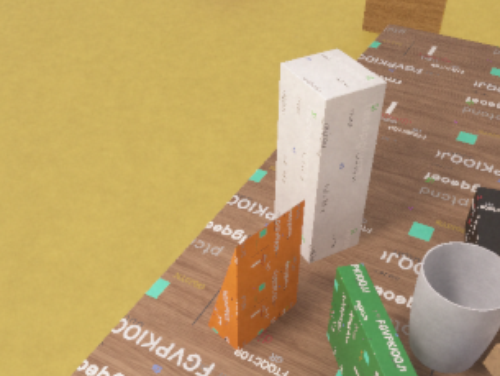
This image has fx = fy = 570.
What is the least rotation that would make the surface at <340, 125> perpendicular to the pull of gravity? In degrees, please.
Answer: 90
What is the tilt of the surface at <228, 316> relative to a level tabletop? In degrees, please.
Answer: 90
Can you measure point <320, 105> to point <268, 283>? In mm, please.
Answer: 165
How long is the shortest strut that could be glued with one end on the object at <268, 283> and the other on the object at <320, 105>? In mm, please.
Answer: 51
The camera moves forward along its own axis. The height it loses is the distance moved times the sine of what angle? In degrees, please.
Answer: 39
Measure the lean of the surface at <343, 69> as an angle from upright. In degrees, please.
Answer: 90
